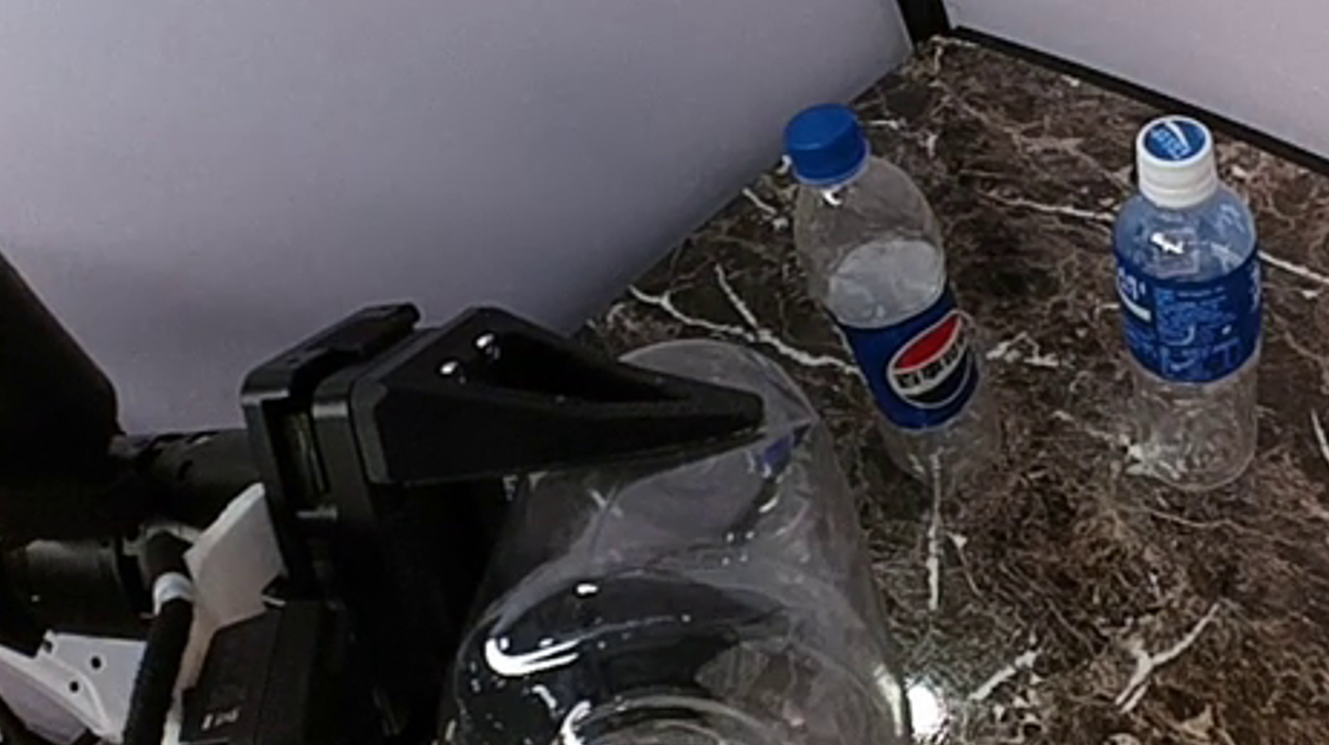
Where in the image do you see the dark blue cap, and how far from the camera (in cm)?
(824, 139), 37 cm
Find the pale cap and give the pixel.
(1177, 145)
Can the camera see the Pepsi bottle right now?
Yes.
